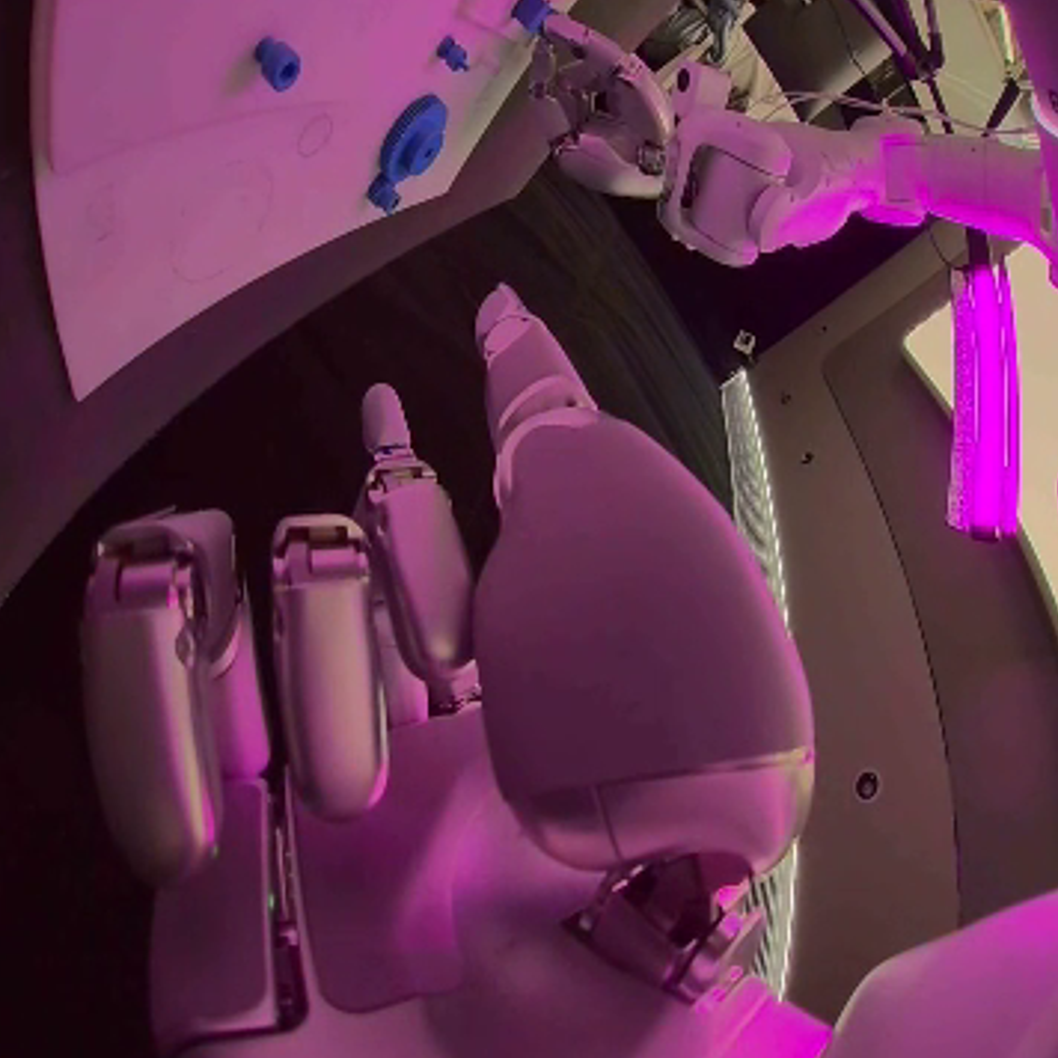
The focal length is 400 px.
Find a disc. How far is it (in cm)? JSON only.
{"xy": [411, 144], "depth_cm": 24.3}
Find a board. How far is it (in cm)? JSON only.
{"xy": [173, 209], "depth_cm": 12.5}
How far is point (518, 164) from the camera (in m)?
0.585
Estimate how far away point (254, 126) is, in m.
0.133
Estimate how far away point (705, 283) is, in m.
2.381
